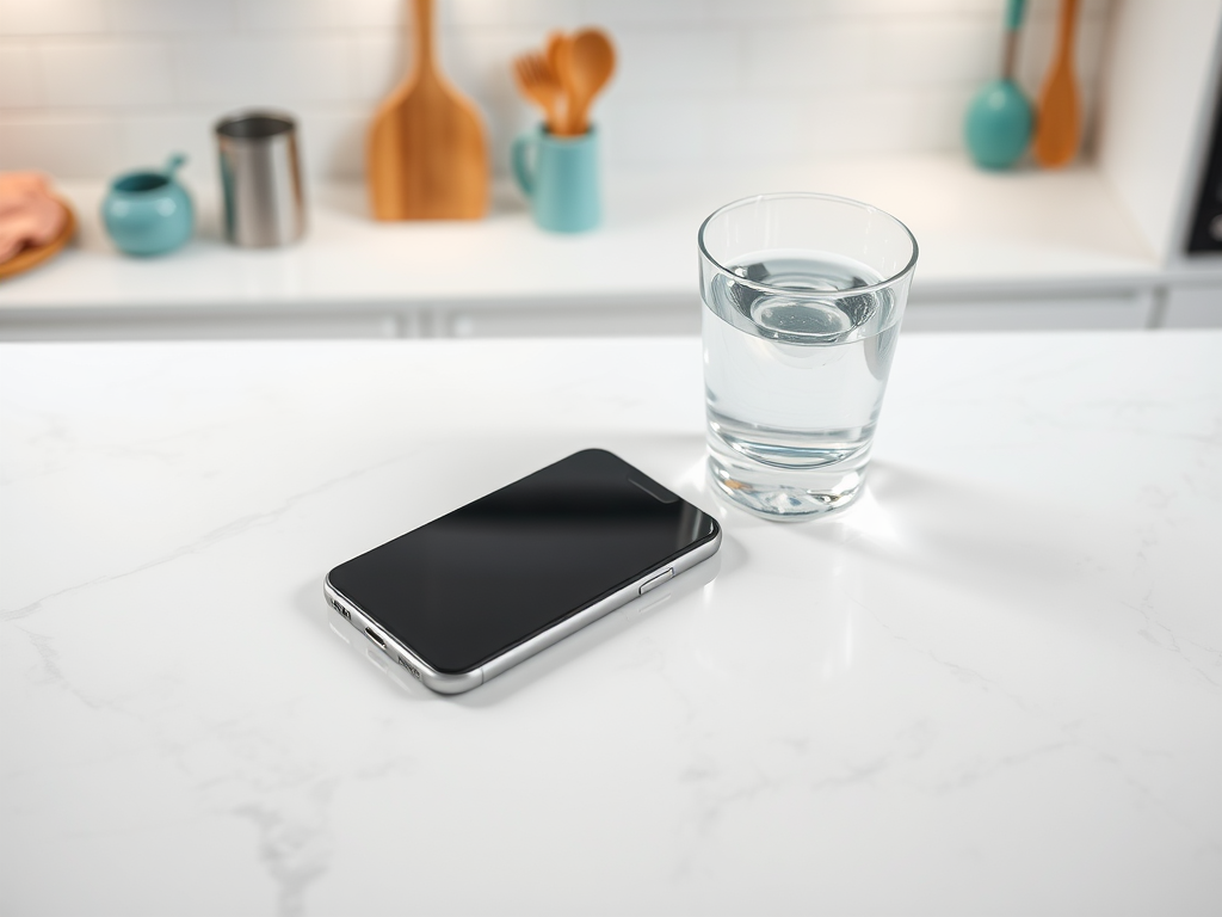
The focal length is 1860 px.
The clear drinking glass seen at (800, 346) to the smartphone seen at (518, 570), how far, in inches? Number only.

5.8

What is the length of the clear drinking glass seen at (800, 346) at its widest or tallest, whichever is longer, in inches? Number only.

5.4

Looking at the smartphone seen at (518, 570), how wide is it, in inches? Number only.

2.6

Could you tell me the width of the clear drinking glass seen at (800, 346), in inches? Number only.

3.2

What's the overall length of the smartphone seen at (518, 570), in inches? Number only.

5.8

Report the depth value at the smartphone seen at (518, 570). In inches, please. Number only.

30.3

